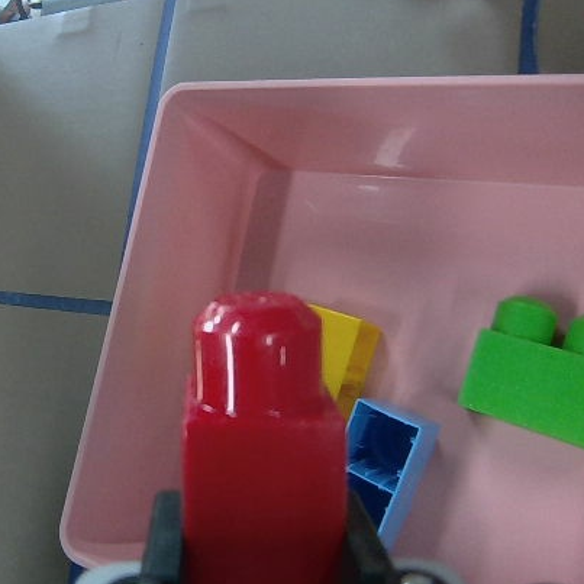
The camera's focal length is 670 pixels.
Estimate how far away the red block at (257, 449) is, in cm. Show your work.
Actual span ≈ 3.3 cm
Endpoints: (183, 449), (345, 449)
Span in the image = 345 − 183 = 162 px
Distance from the camera = focal length × actual span / span in the image = 670 × 3.3 / 162 = 13.6 cm
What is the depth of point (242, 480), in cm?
13.6
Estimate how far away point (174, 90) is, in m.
0.346
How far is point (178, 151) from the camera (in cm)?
36.4
